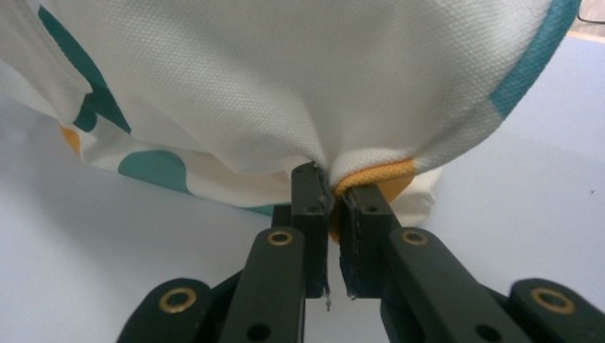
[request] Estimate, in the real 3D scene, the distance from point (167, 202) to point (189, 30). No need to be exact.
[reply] 155 millimeters
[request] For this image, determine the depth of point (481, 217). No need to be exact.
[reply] 188 millimeters
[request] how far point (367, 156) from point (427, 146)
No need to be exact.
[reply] 17 millimeters
